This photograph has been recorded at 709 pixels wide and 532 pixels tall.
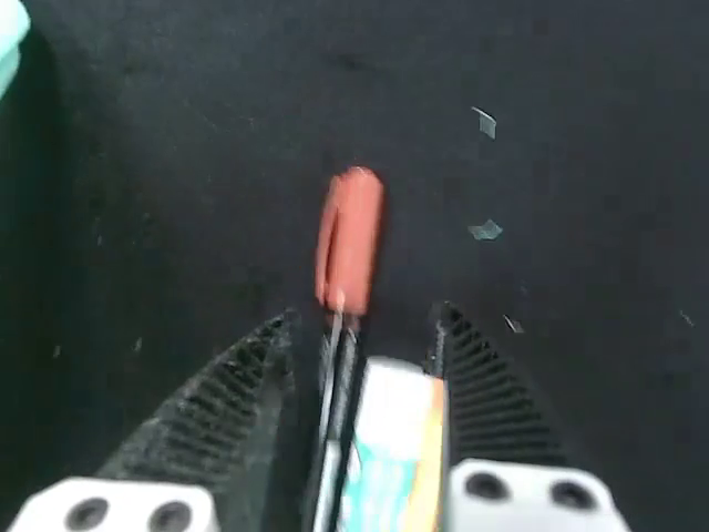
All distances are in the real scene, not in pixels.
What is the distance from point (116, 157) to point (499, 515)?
5.43 inches

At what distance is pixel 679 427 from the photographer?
0.574ft

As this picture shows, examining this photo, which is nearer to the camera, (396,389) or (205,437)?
(205,437)

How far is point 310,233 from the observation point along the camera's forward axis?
15.8 cm

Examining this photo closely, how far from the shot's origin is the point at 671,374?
0.572 ft

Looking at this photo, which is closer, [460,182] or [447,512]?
[447,512]

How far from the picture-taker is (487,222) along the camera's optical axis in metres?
0.165

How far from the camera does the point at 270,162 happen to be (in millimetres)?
156

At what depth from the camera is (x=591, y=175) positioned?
169mm

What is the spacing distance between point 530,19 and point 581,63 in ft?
0.074

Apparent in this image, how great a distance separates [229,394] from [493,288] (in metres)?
0.097

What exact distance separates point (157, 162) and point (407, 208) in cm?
7.8

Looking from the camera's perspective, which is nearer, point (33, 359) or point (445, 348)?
point (445, 348)

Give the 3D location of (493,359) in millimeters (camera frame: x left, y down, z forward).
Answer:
(-32, 22, 112)

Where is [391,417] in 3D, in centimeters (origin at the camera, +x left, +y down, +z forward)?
(-1.2, 4.5, 14.3)

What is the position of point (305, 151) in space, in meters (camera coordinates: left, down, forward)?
(0.013, -0.034, 0.158)

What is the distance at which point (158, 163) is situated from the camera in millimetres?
153

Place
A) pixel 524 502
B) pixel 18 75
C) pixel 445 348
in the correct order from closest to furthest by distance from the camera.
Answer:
pixel 524 502, pixel 445 348, pixel 18 75

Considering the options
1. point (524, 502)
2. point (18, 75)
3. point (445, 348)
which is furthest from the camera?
point (18, 75)

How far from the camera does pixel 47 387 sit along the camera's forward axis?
0.150 meters

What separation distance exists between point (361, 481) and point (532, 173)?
11.0cm

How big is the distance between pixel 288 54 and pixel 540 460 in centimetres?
13.2

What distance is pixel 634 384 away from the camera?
172 millimetres
